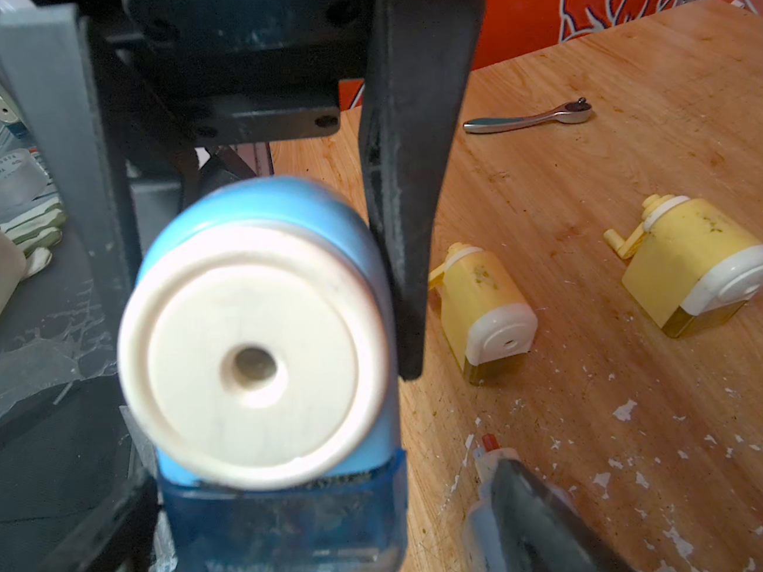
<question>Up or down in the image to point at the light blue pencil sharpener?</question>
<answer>up</answer>
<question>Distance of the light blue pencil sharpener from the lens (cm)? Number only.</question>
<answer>7.3</answer>
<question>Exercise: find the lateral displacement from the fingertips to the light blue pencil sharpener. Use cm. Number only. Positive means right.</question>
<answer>-1.3</answer>
